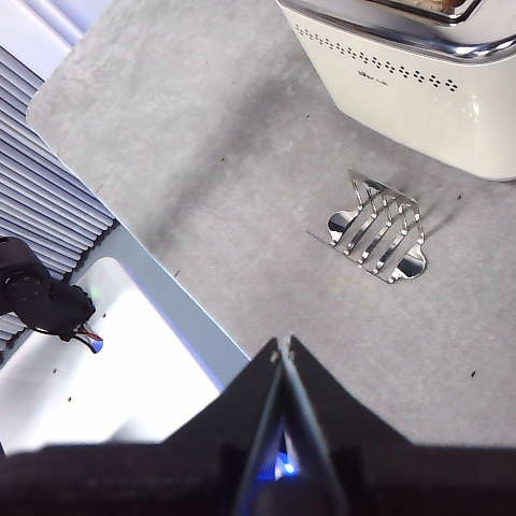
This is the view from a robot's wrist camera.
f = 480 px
**What left-right shift would put the TCP in line with the cream-white boxy toaster? Reply in plain English.**
I'd say 13 cm right.

**wrist cam: the cream-white boxy toaster above or below the jaws' center line, how far
Reply in plain English.**
Estimate: 6 cm up.

**What's the approach distance from the fingertips to the cream-white boxy toaster? Reply in plain English.**
Looks like 24 cm.

